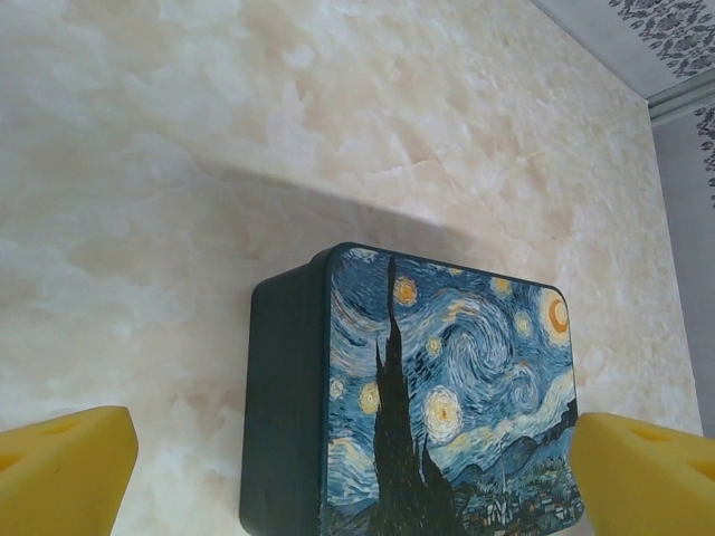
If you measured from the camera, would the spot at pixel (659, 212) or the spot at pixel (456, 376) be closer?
The spot at pixel (456, 376)
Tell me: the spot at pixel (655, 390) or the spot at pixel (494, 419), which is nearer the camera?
The spot at pixel (494, 419)
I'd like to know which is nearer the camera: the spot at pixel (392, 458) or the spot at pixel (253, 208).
The spot at pixel (392, 458)
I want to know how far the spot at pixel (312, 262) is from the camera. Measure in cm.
18 centimeters
